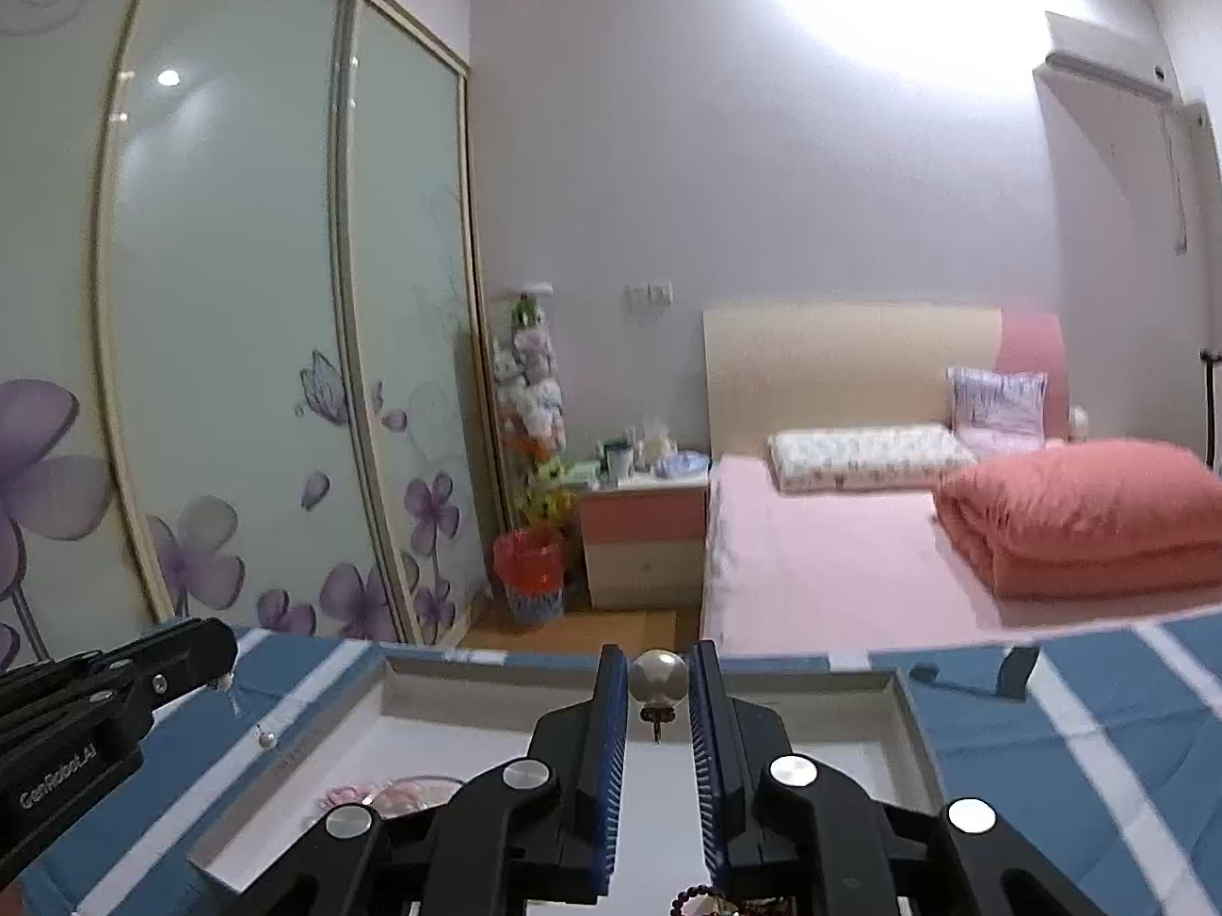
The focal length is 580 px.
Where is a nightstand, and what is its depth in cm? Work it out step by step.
Pixel: (646, 526)
Edges: (643, 475), (649, 607)
Size in the image = sqrt((649 - 643)**2 + (607 - 475)**2) = 132 px
Actual size ~ 47.1 cm
Depth = focal length * actual size / size in the image = 580 * 47.1 / 132 = 207.0 cm
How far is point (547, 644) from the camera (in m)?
1.89
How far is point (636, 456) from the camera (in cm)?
209.9
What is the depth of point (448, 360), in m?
1.94
